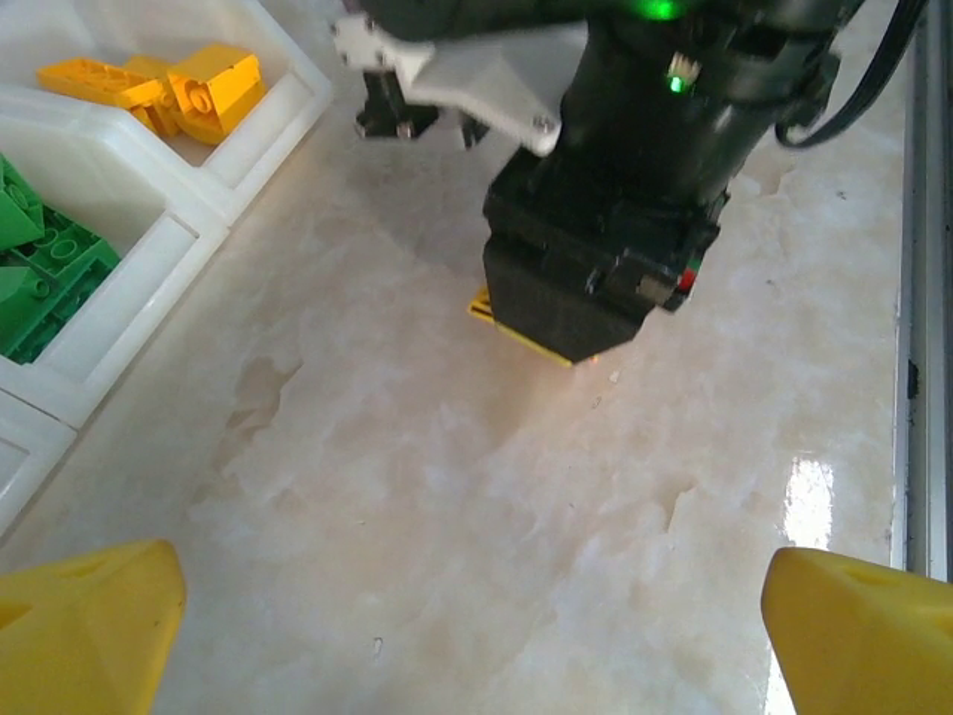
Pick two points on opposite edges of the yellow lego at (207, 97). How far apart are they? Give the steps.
Physical size: about 6.0 cm
Edge pixels: (176, 116), (260, 67)
Size in the image = sqrt((260 - 176)^2 + (116 - 67)^2) = 97 px
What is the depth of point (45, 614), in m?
0.068
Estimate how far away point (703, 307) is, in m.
0.292
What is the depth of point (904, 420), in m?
0.255
